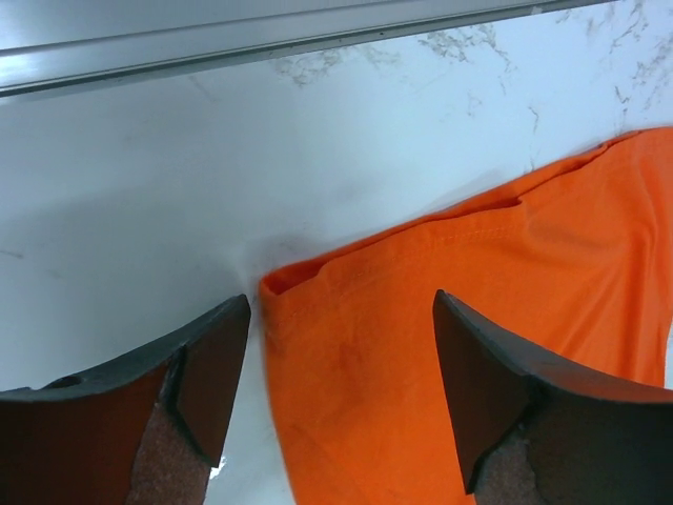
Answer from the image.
Question: Tell me how far into the scene the spot at pixel (440, 282) sits, measured from the camera. Give it in inches. Format: JSON
Answer: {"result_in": 8.3}

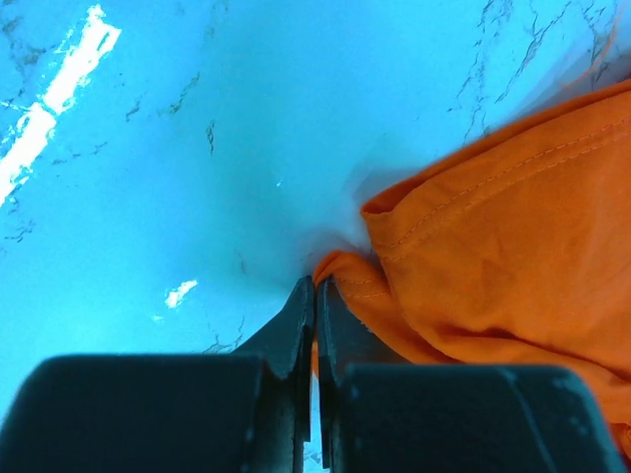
Question: Tell me how far into the scene the spot at pixel (460, 301) sits, measured from the camera. Give it in inches. Format: JSON
Answer: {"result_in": 6.2}

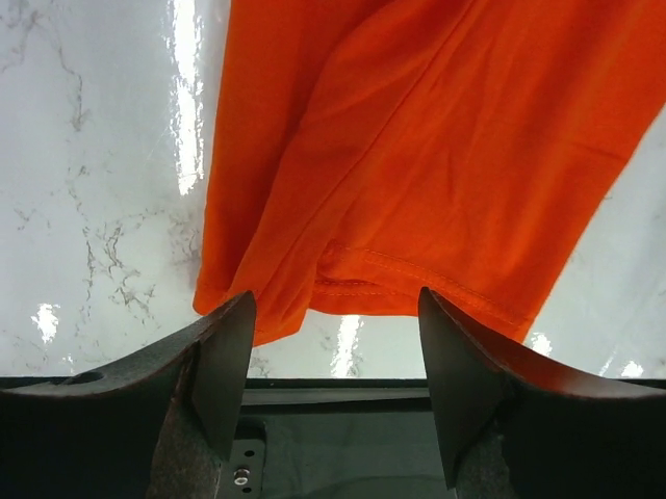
Question: Tell me how far into the scene the spot at pixel (536, 204) sits, measured from the camera. Give it in inches. Format: JSON
Answer: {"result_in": 7.8}

